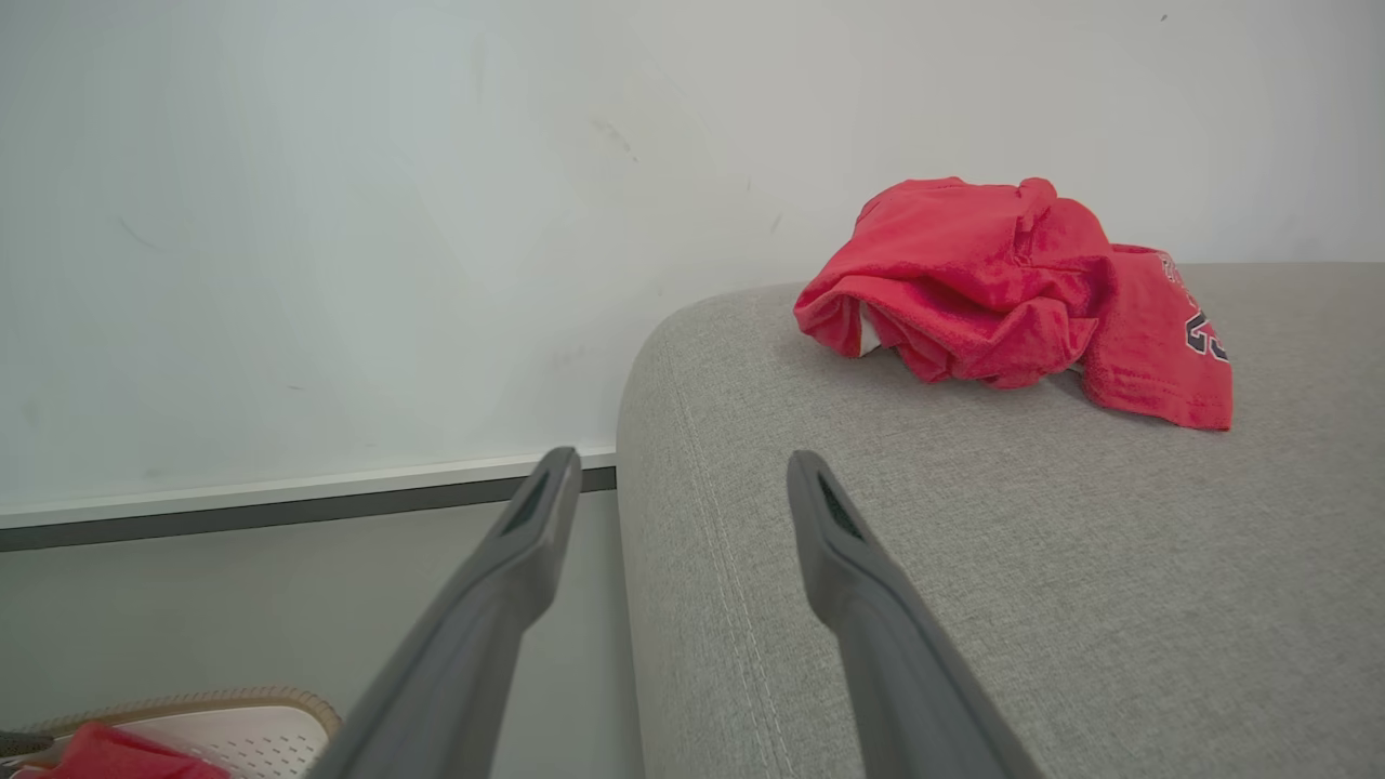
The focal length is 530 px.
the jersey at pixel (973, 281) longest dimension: 19 centimetres
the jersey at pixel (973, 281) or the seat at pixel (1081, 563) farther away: the jersey
